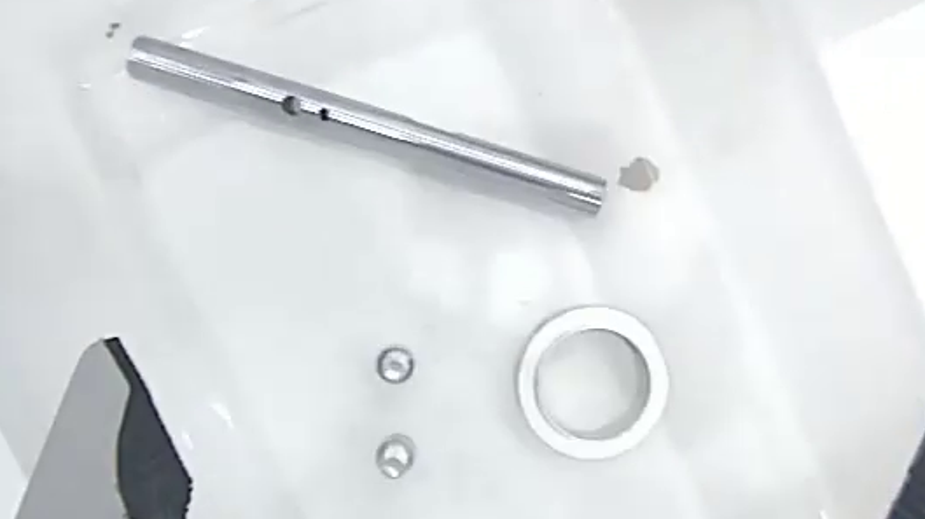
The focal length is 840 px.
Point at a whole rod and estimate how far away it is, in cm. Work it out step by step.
Position in the image: (362, 128)
Endpoints: (129, 52), (605, 195)
Span in pixels = sqrt((605 - 129)**2 + (195 - 52)**2) = 497 px
True span ~ 15.7 cm
Distance from the camera = focal length * true span / span in pixels = 840 * 15.7 / 497 = 26.5 cm
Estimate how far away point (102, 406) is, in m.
0.10
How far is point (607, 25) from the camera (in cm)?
28.8
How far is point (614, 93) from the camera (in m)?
0.29
